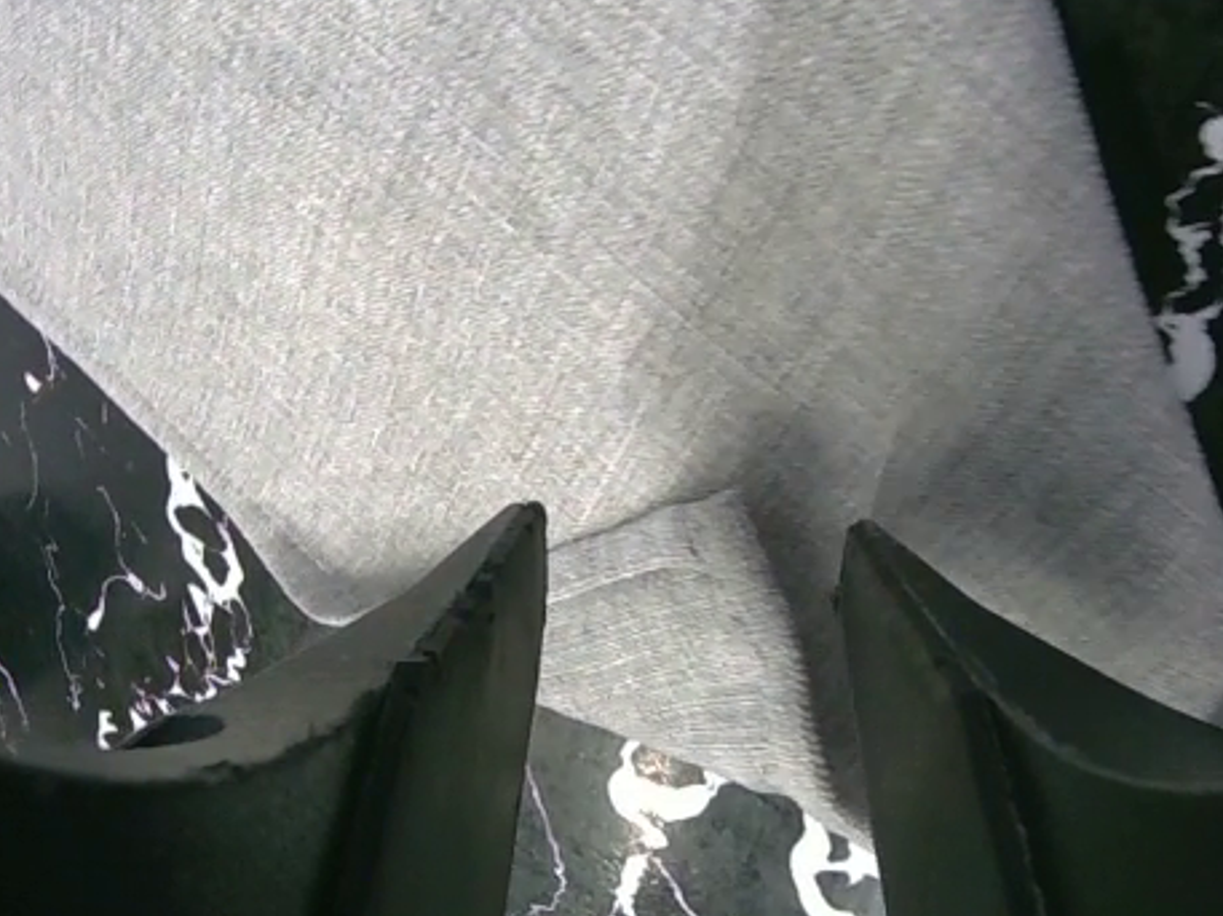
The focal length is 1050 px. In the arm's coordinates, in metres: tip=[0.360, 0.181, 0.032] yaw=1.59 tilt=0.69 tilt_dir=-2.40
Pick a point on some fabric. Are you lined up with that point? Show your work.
Fabric: at (472, 132)
Where the gripper would land if lowered vertically: (720, 501)
Gap right in the image ≈ -0.048 m
Gap up in the image ≈ 0.051 m
Image right, in the arm's axes = (cos(yaw), sin(yaw)) = (cos(1.59), sin(1.59)) = (-0.019, 1.000)
Image up, in the arm's axes = (-sin(yaw), cos(yaw)) = (-1.000, -0.019)
Move = gap right × image right + gap up × image up = -0.048 × (-0.019, 1.000) + 0.051 × (-1.000, -0.019) = (-0.050, -0.049) m
New position = tip + move = (0.360, 0.181) + (-0.050, -0.049) = (0.310, 0.132) m
Length of the move = √((-0.050)² + (-0.049)²) = 0.070 m
Lined up (within 0.02 m)? 0.070 ≥ 0.02, so no
